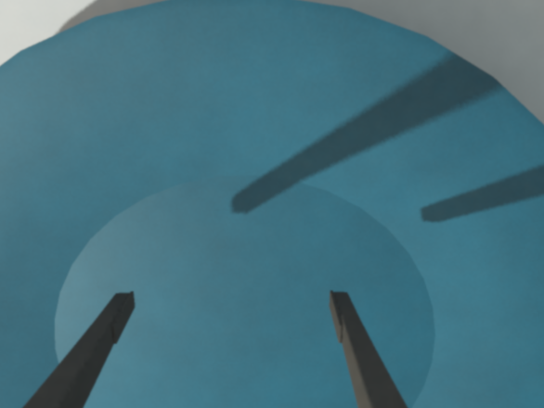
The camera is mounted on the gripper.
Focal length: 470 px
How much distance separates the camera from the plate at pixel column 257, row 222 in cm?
The depth is 16.4 centimetres.
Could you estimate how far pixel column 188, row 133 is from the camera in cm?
It's roughly 14.7 centimetres from the lens.
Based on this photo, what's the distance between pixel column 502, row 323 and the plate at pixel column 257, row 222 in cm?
About 9.8 centimetres, straight-line.
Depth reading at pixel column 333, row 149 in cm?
It's roughly 15.1 centimetres from the lens.
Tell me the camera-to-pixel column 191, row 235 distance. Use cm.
I'd estimate 16.5 centimetres.
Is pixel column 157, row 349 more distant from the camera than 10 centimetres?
Yes
